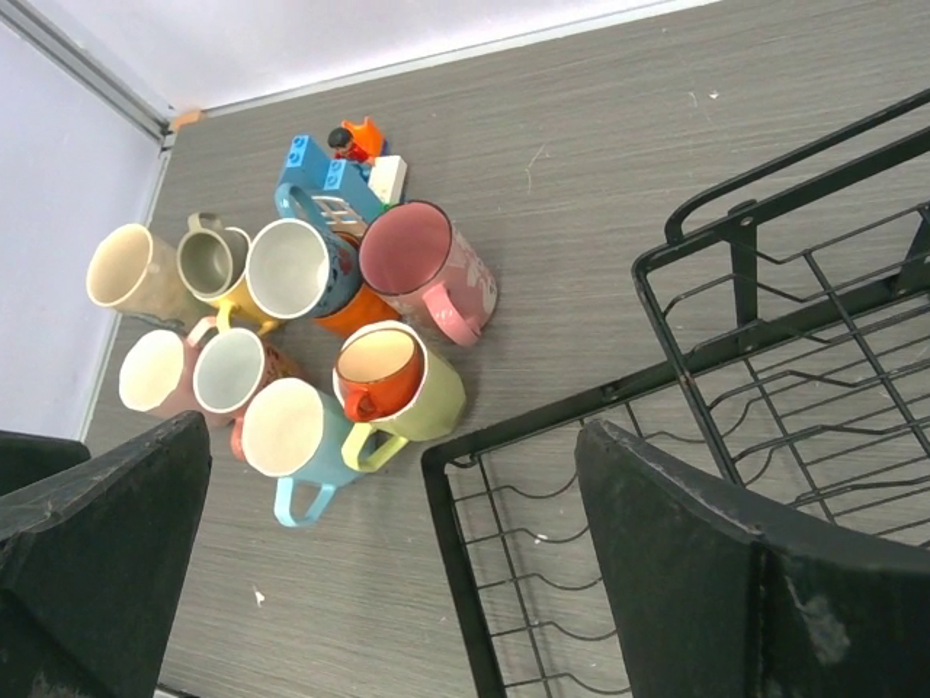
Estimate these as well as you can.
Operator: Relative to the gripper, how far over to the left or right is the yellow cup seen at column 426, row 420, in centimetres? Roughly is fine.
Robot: Right: 2 centimetres.
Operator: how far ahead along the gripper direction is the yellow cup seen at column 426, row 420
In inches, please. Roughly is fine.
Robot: Approx. 8 inches.
